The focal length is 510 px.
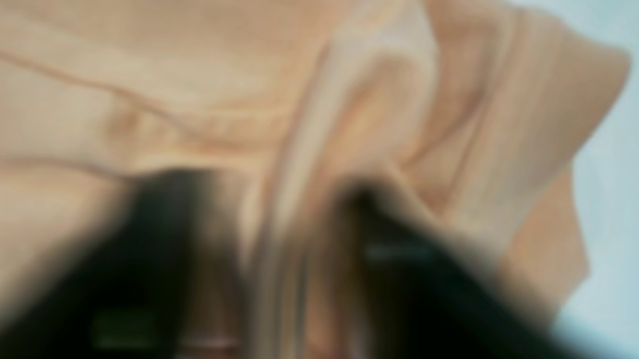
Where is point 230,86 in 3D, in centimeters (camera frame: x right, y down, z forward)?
(-2.1, -2.2, 12.2)

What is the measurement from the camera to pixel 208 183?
0.12m

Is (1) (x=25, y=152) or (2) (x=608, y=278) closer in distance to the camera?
(1) (x=25, y=152)

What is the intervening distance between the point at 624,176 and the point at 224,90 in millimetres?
131

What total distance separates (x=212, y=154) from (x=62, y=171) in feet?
0.12

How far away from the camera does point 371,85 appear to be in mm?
126

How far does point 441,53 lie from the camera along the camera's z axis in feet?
0.45

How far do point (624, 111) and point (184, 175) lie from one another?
0.14 metres

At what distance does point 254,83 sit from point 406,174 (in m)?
0.04

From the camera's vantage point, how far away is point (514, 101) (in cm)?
13.7

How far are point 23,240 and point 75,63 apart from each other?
0.04 metres

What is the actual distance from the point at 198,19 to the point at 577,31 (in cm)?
11.1

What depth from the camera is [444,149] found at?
13.3 centimetres

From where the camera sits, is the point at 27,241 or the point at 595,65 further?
the point at 595,65

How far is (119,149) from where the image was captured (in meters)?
0.12

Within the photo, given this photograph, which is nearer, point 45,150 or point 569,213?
point 45,150

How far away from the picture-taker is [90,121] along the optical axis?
115mm

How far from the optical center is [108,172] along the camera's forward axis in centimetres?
11.6

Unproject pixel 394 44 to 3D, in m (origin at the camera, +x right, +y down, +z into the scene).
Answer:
(0.017, -0.032, 0.128)

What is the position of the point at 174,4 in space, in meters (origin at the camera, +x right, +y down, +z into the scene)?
(-0.034, -0.041, 0.121)

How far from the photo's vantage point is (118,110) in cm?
11.6
